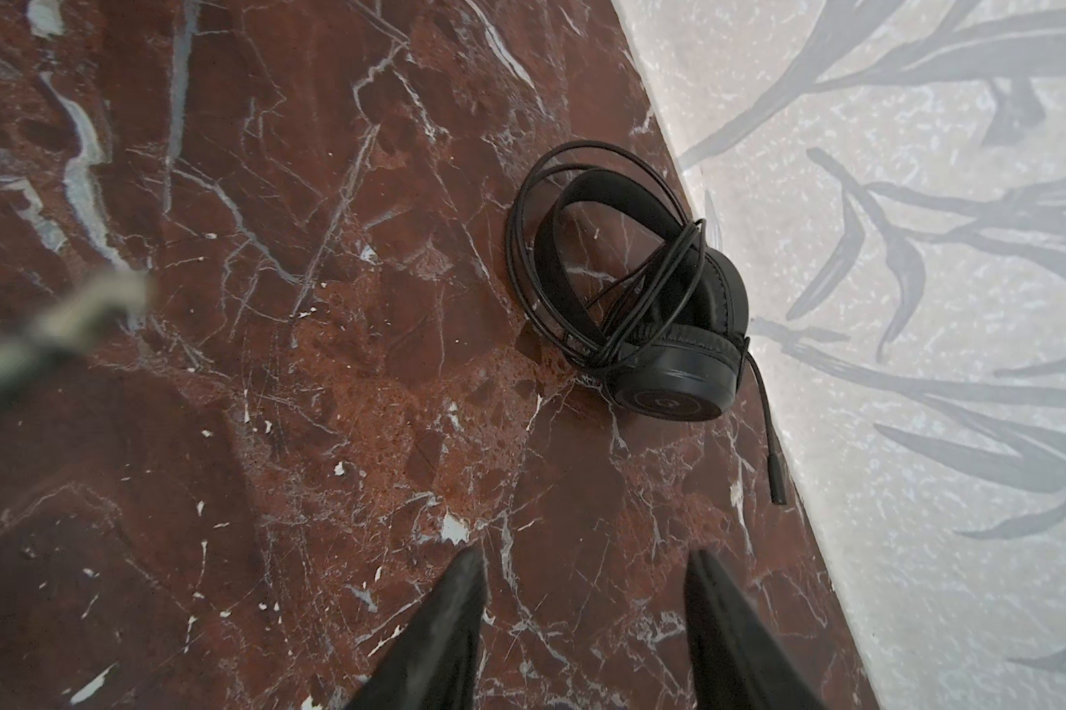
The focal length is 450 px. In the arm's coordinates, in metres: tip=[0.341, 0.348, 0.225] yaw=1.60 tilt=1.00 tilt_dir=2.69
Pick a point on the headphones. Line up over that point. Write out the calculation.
Headphones: pixel (665, 354)
Where the gripper would land: (354, 530)
Offset right in the image ~ 0.167 m
Offset up in the image ~ 0.102 m
Image right, in the arm's axes = (cos(yaw), sin(yaw)) = (cos(1.60), sin(1.60)) = (-0.029, 1.000)
Image up, in the arm's axes = (-sin(yaw), cos(yaw)) = (-1.000, -0.029)
Move = offset right * image right + offset up * image up = 0.167 * (-0.029, 1.000) + 0.102 * (-1.000, -0.029) = (-0.107, 0.164) m
Goal = tip + move = (0.341, 0.348) + (-0.107, 0.164) = (0.234, 0.512) m
Distance to move = sqrt((-0.107)**2 + 0.164**2) = 0.196 m
Lined up already (within 0.02 m)? 0.196 >= 0.02, so no
